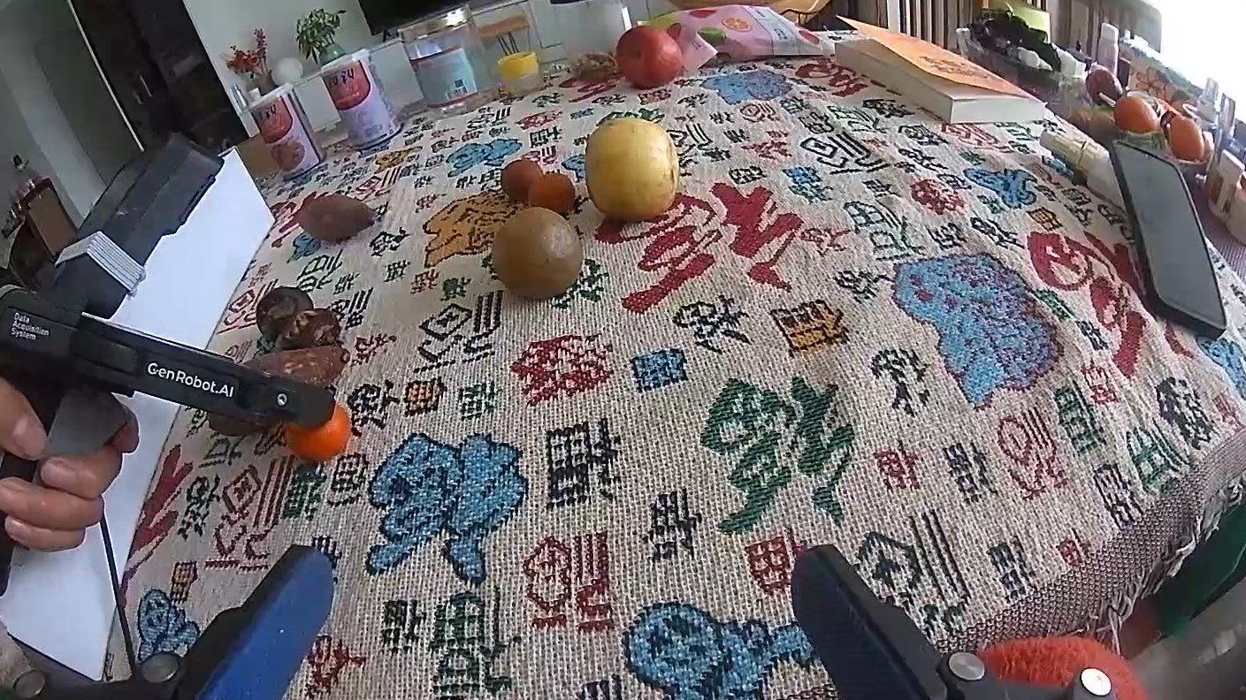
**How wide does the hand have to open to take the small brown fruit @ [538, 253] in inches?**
Roughly 1.8 inches.

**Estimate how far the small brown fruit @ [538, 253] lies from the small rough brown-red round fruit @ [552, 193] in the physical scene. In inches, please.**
Roughly 3.7 inches.

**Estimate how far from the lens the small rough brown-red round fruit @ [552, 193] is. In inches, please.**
Roughly 13.4 inches.

